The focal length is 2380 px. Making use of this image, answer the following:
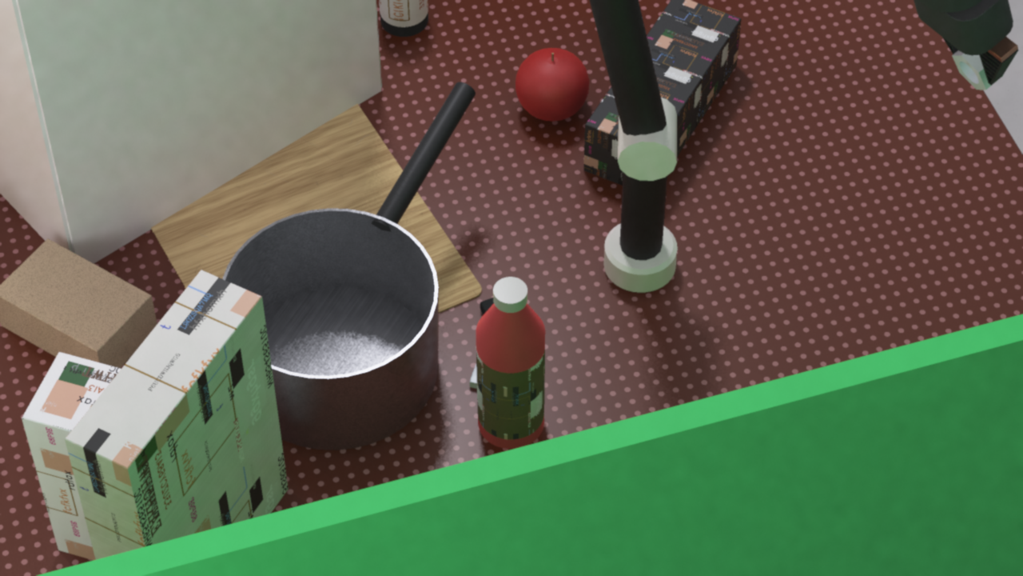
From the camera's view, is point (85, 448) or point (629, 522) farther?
point (85, 448)

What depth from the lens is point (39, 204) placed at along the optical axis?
231.9 centimetres

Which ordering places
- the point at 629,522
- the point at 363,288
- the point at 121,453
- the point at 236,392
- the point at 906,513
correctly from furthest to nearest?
the point at 363,288
the point at 236,392
the point at 121,453
the point at 906,513
the point at 629,522

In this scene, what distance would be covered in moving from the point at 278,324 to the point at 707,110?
0.52 m

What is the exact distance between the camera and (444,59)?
252.7 centimetres

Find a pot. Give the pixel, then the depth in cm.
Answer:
(351, 309), 230.8 cm

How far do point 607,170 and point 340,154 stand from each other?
0.902 ft

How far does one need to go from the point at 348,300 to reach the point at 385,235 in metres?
0.10

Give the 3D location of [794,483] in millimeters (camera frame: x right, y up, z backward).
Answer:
(194, -134, -1626)

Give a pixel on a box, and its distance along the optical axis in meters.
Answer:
[75, 307], 2.251 meters

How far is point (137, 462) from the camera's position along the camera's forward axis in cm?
186.6

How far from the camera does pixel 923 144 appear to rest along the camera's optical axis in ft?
8.04

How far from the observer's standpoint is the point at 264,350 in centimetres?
201.0

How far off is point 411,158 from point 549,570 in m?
0.74

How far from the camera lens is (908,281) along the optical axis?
2.34 meters

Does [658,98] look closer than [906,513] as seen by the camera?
No

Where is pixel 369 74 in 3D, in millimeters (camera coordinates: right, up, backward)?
(-147, 221, -2468)

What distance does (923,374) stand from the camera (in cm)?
157.1

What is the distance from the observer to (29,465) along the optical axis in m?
2.20
